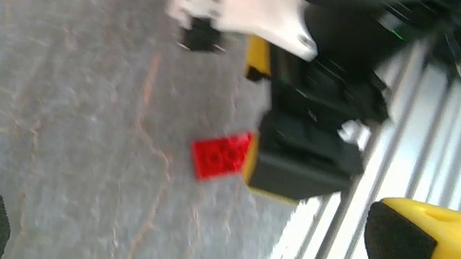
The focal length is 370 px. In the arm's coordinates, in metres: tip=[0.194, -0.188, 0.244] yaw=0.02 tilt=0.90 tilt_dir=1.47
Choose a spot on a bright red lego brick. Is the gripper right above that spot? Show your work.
Bright red lego brick: pixel (219, 157)
Spot straight below the gripper: (150, 238)
Gap right in the picture ≈ 0.056 m
Gap up in the picture ≈ 0.064 m
Picture right, in the arm's axes = (cos(yaw), sin(yaw)) = (cos(0.02), sin(0.02)) = (1.000, 0.020)
Picture up, in the arm's axes = (-sin(yaw), cos(yaw)) = (-0.020, 1.000)
Move = gap right · picture right + gap up · picture up = 0.056 · (1.000, 0.020) + 0.064 · (-0.020, 1.000) = (0.055, 0.065) m
Goal = tip + move = (0.194, -0.188) + (0.055, 0.065) = (0.249, -0.123) m
Distance to move = √(0.055² + 0.065²) = 0.085 m
Lined up (within 0.02 m)? 0.085 ≥ 0.02, so no
